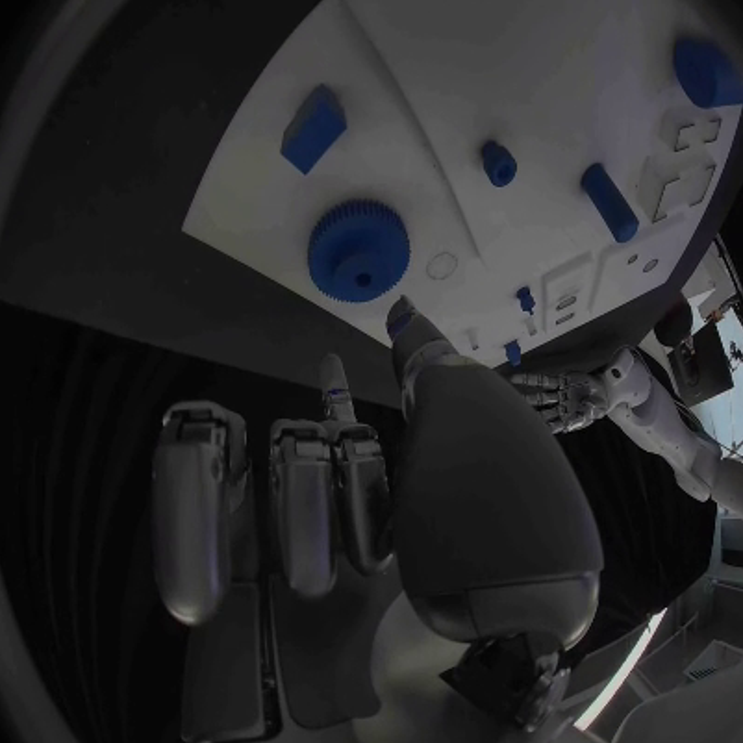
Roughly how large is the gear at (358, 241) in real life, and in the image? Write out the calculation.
Actual size ≈ 5.2 cm
Edge pixels: (358, 199), (358, 302)
Size in pixels = 302 − 199 = 103 px
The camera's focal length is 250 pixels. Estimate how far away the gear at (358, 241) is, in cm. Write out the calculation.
Distance from the camera = focal length × actual size / size in pixels = 250 × 5.2 / 103 = 12.6 cm
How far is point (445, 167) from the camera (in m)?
0.095
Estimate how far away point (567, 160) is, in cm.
9.0
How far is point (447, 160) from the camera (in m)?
0.092
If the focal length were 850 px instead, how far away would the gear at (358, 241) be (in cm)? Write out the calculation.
Distance from the camera = focal length × actual size / size in pixels = 850 × 5.2 / 103 = 42.9 cm
